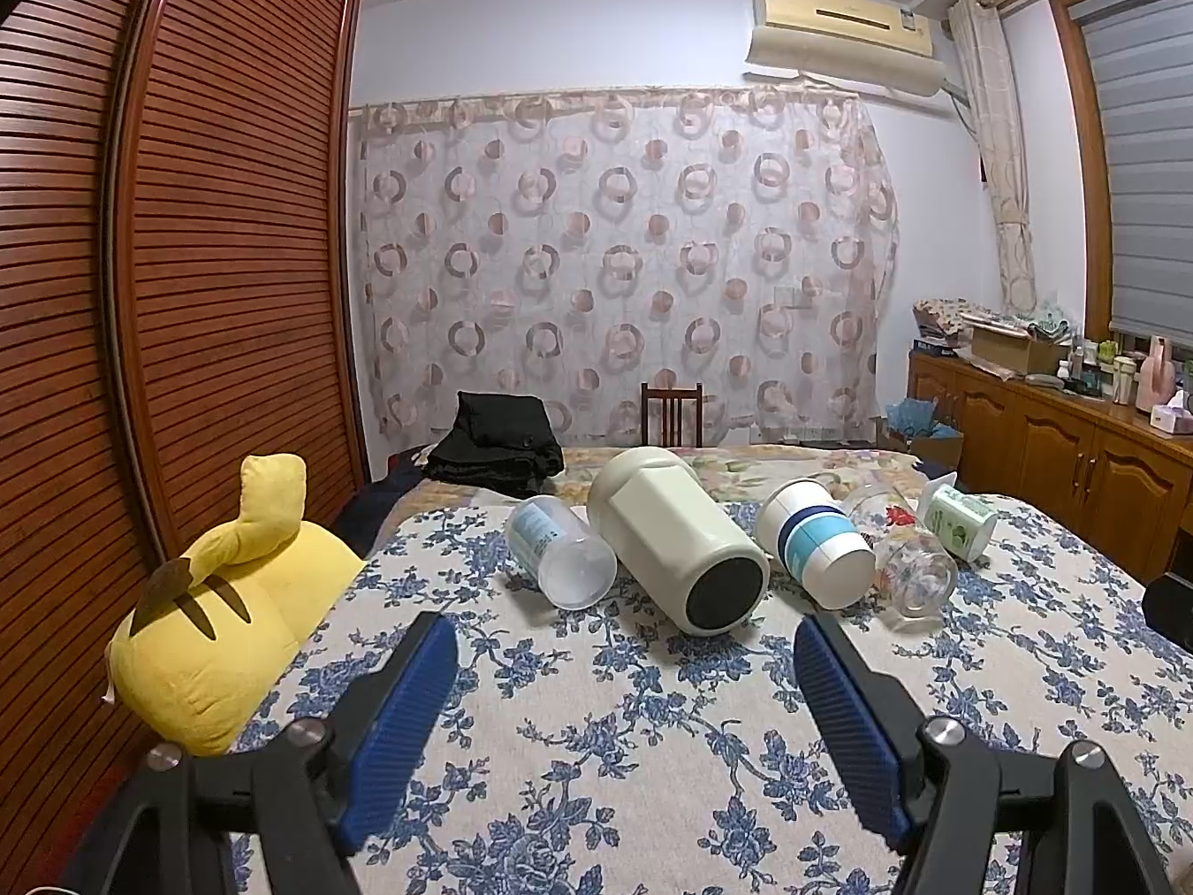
The picture puts the frosted plastic cup @ (550, 542) at a depth of 34.9 cm.
The picture puts the blue-flowered bedspread @ (629, 825) at a depth of 19.8 cm.
The picture puts the yellow plush toy @ (222, 617) at a depth of 46.7 cm.
